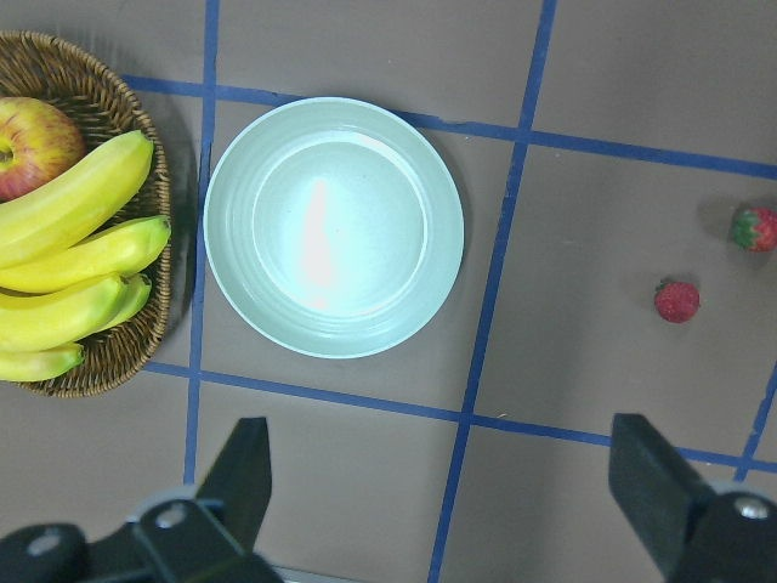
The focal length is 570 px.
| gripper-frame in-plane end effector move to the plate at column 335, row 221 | 0.067 m left, then 0.032 m up. |
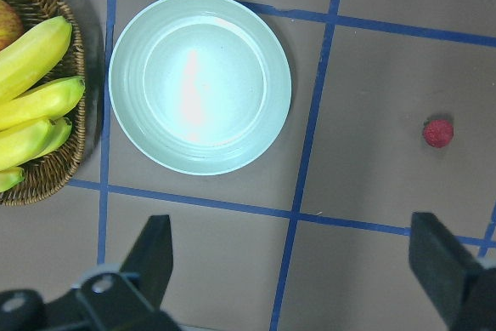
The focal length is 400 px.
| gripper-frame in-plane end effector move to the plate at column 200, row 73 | 0.085 m left, then 0.036 m up. |
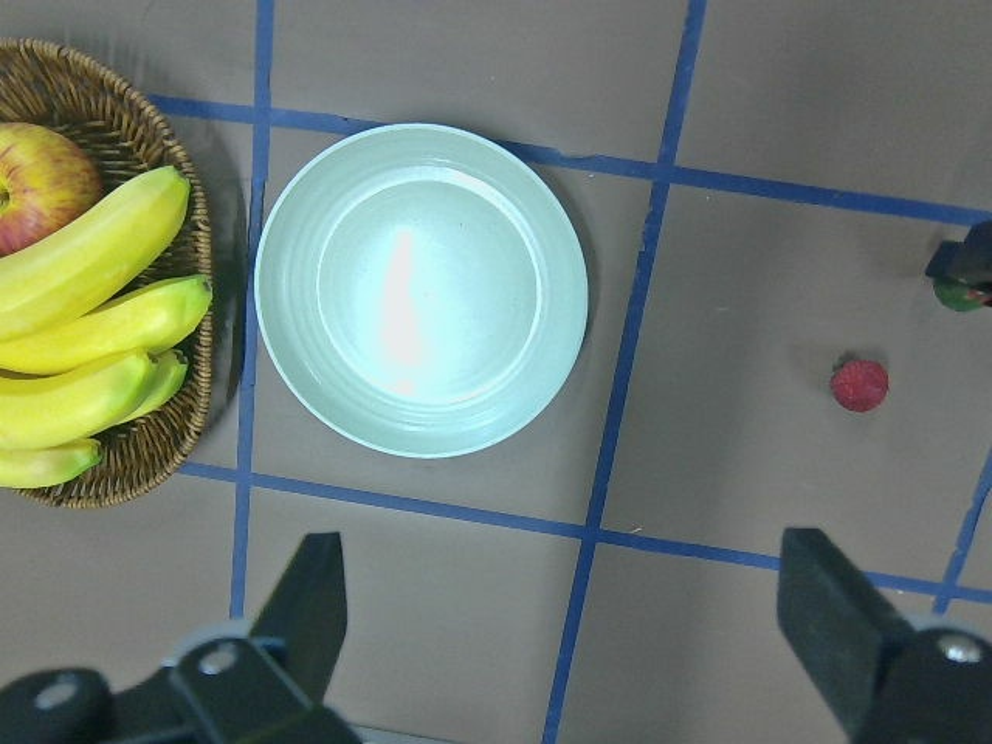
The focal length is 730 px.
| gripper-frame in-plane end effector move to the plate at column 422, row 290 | 0.070 m left, then 0.027 m up. |
